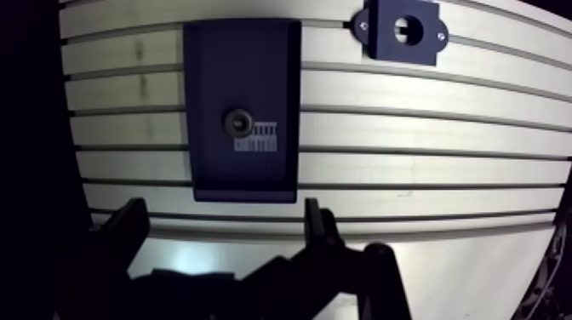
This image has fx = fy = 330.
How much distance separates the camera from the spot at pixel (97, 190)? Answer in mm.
419 millimeters
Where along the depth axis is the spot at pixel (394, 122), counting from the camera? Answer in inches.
15.0 inches
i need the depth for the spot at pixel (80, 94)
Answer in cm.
36.4 centimeters
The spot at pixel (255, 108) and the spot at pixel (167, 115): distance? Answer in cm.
11.0 centimeters
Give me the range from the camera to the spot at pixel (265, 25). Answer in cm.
33.3 centimeters
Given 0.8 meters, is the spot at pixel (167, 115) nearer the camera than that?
Yes
